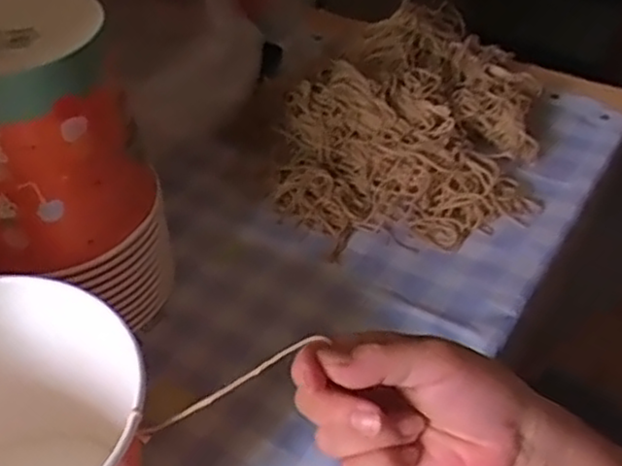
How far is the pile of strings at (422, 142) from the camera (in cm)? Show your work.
Endpoints: (283, 137), (535, 139)
True size: about 23.9 cm
Size in pixels = sqrt((535 - 283)^2 + (139 - 137)^2) = 252 px
Focal length: about 730 px
Distance = focal length * true size / size in pixels = 730 * 23.9 / 252 = 69.2 cm
